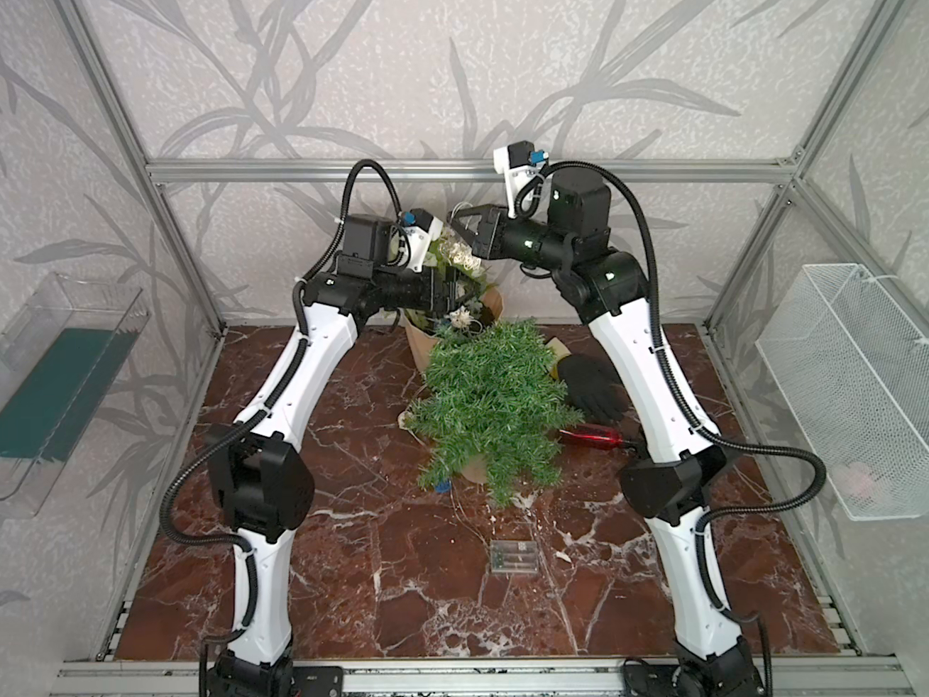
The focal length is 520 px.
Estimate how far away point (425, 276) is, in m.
0.760
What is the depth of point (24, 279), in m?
0.715
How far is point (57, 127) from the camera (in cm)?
78.0
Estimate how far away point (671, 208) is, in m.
1.057
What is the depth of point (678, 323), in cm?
124.0
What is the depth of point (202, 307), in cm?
118.4
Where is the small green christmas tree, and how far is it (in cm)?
(494, 412), 75.9 cm
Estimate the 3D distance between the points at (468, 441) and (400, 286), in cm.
26.3
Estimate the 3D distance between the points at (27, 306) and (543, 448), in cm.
76.0
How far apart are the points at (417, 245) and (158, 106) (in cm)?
53.1
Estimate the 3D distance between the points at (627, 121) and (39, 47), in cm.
91.4
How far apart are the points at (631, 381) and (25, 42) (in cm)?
91.8
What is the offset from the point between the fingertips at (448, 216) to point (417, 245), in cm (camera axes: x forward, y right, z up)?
3.8, -4.5, -3.1
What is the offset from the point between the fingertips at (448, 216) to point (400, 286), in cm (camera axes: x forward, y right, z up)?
0.7, -6.8, -9.7
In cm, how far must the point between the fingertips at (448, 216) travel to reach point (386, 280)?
12.5
